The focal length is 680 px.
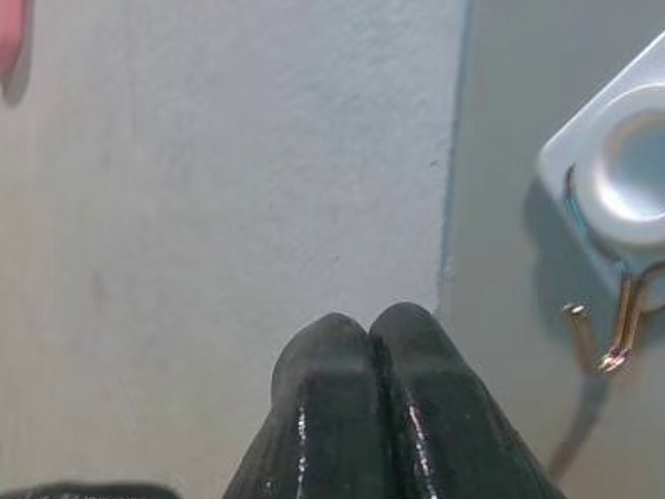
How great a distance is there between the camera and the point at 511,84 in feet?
0.50

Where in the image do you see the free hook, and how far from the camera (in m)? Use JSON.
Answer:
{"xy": [623, 318], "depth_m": 0.129}

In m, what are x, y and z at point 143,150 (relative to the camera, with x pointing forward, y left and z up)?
(0.313, 0.086, 0.045)

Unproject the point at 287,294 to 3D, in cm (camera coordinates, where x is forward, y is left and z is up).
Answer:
(21.7, 1.4, -1.4)

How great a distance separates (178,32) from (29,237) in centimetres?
23.8

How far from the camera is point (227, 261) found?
24.9 cm

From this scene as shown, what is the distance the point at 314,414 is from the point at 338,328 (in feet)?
0.06

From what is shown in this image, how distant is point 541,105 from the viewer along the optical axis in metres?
0.15

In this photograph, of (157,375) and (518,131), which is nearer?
(518,131)

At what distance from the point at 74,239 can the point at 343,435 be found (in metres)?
0.35

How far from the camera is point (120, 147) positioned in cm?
33.6

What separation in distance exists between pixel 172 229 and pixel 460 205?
159 millimetres

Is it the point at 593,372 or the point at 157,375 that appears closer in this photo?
the point at 593,372

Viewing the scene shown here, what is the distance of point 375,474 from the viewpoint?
0.205ft

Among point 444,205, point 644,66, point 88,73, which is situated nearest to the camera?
point 644,66

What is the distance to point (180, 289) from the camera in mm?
278

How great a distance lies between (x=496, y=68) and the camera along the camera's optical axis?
0.508 ft

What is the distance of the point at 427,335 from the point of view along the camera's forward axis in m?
0.08
